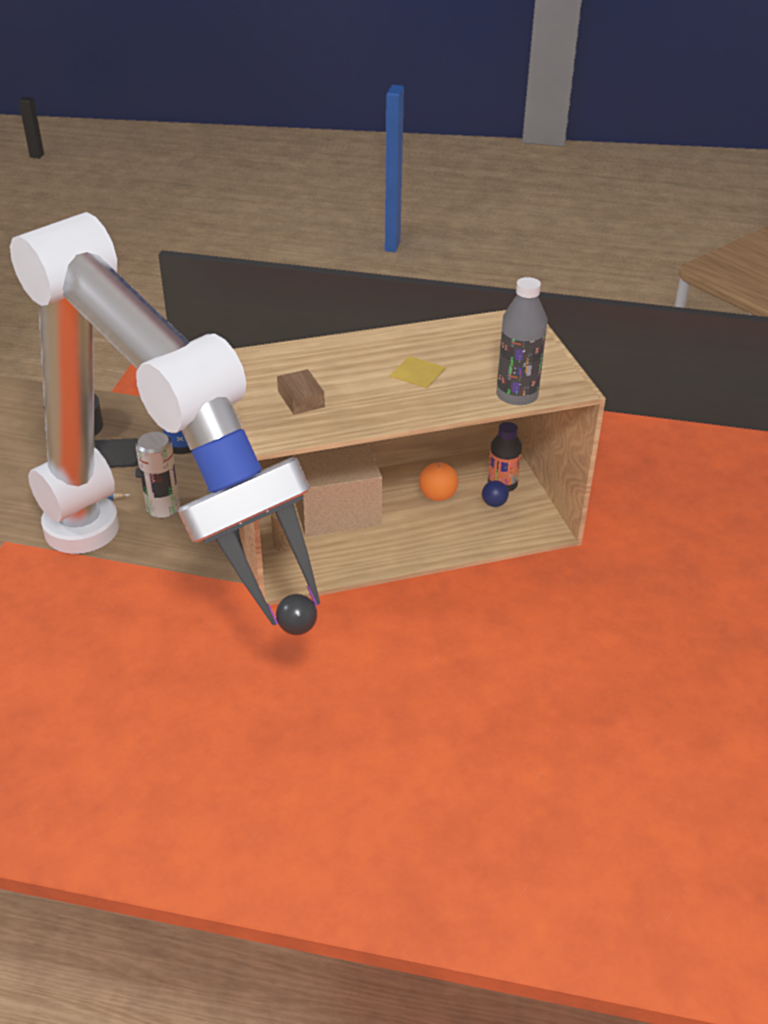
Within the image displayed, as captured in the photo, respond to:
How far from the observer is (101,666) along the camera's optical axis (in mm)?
1512

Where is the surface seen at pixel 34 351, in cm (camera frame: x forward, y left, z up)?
(342.3, 106.8, 49.0)

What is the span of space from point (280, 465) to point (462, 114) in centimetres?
381.0

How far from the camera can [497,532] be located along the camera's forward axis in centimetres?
172.1

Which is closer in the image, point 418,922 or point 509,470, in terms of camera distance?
point 418,922

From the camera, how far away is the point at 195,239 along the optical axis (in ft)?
13.14

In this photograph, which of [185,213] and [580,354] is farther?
[185,213]

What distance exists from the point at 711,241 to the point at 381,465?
8.694 feet

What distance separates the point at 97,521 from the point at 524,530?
0.65 m

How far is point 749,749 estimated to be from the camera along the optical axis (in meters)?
1.42

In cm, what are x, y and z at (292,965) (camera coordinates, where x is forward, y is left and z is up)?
(192.3, 15.7, -77.9)

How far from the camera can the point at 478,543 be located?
170.1 cm

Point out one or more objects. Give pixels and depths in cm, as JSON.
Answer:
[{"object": "bottle", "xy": [522, 346], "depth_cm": 146.5}, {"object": "block", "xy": [301, 391], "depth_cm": 150.1}]

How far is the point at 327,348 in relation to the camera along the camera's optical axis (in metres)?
1.63

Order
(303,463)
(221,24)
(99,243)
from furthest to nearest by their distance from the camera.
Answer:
(221,24) → (303,463) → (99,243)

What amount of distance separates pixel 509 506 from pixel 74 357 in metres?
0.71

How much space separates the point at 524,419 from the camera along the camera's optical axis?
6.012 feet

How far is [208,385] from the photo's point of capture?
4.123 feet
